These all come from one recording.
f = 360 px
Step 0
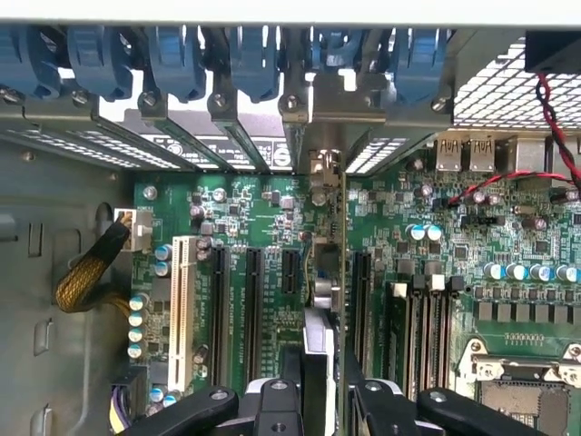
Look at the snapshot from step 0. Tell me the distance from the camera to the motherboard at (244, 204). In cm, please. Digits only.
21.2

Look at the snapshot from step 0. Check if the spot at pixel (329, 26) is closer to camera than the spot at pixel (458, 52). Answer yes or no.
yes

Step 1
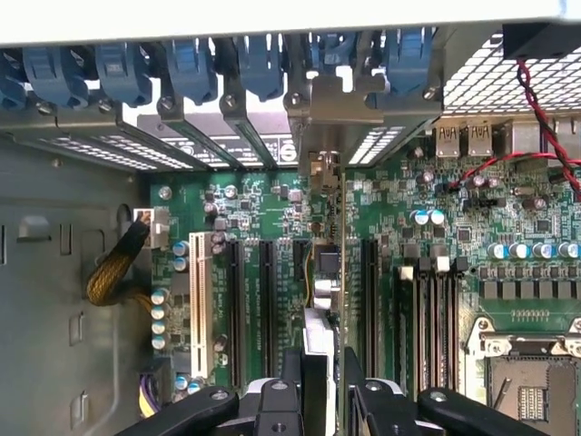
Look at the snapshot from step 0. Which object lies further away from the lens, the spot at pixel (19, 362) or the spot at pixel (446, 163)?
spot at pixel (446, 163)

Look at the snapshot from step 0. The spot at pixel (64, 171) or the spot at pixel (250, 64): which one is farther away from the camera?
spot at pixel (64, 171)

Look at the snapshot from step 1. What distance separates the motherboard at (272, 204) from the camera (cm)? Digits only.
22.2

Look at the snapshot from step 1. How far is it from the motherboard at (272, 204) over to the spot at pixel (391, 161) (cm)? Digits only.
7.7

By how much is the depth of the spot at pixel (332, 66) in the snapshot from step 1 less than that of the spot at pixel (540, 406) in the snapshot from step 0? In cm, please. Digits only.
9.3

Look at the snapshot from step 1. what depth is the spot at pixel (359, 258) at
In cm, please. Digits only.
21.8

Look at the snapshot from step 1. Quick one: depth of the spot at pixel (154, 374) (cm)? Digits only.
20.3

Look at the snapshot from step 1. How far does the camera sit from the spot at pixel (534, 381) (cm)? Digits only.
21.0

